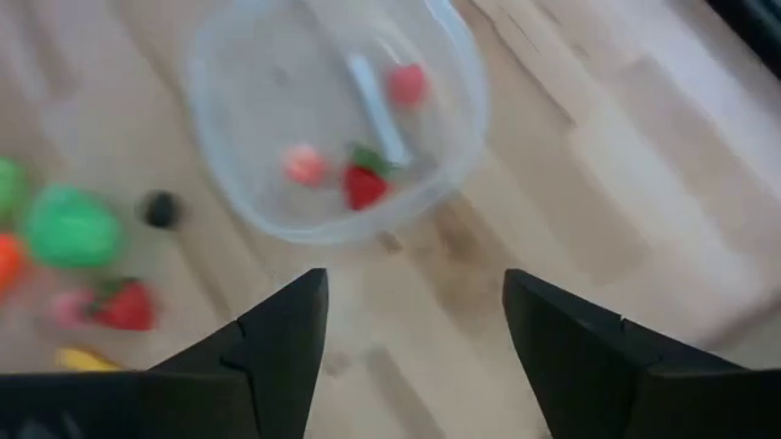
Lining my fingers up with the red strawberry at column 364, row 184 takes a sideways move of 2.6 centimeters left.
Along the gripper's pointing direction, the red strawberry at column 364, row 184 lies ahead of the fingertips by 14.2 centimeters.
